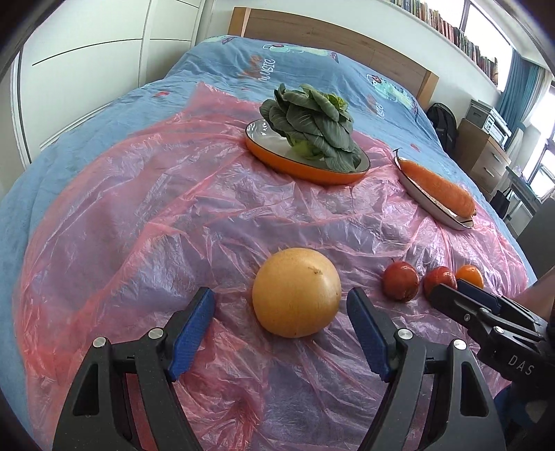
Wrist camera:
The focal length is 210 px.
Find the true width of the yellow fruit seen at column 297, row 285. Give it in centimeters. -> 4.7 cm.
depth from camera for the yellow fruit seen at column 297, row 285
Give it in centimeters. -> 10.0 cm.
